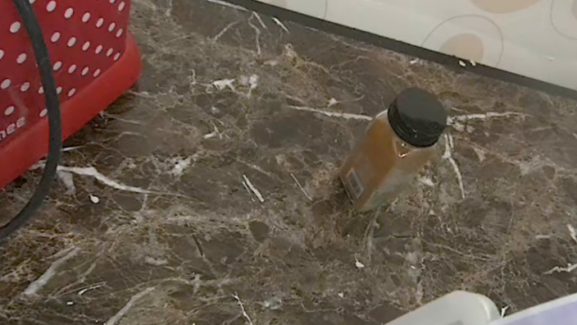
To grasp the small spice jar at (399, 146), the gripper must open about 51 millimetres.
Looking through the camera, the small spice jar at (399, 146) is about 407 millimetres away.
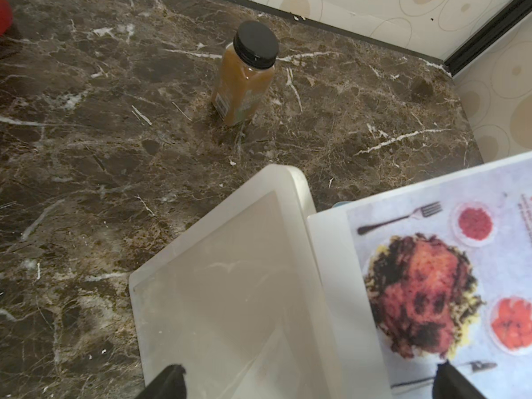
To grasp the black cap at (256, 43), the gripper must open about 42 millimetres.
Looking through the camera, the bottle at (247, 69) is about 293 millimetres away.
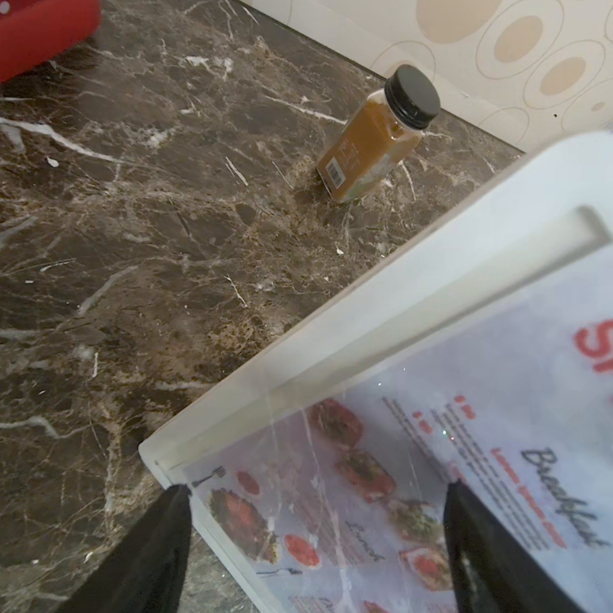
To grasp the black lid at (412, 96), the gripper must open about 41 millimetres.
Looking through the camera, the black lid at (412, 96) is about 253 millimetres away.
